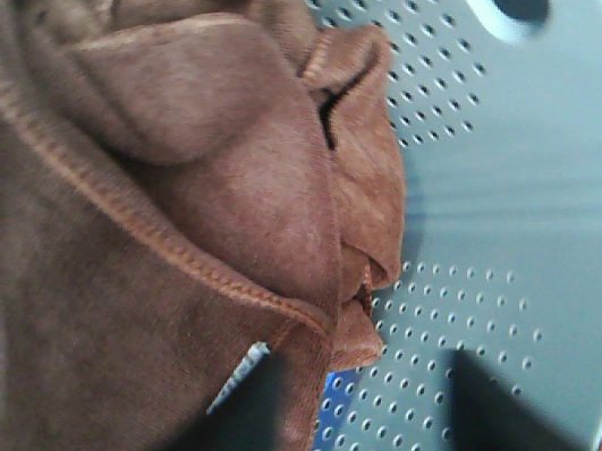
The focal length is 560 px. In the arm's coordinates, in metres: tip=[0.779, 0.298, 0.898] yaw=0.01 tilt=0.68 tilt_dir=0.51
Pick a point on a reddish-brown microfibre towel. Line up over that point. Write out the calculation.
Reddish-brown microfibre towel: at (202, 170)
Where the gripper would land: (209, 323)
Error right in the image ≈ 0.002 m
Error up in the image ≈ 0.052 m
Image right, in the arm's axes = (cos(yaw), sin(yaw)) = (cos(0.01), sin(0.01)) = (1.000, 0.010)
Image up, in the arm's axes = (-sin(yaw), cos(yaw)) = (-0.010, 1.000)
Move = error right × image right + error up × image up = 0.002 × (1.000, 0.010) + 0.052 × (-0.010, 1.000) = (0.001, 0.052) m
Goal = tip + move = (0.779, 0.298) + (0.001, 0.052) = (0.780, 0.350) m
Length of the move = √(0.001² + 0.052²) = 0.052 m
Lined up already (within 0.02 m)? 0.052 ≥ 0.02, so no
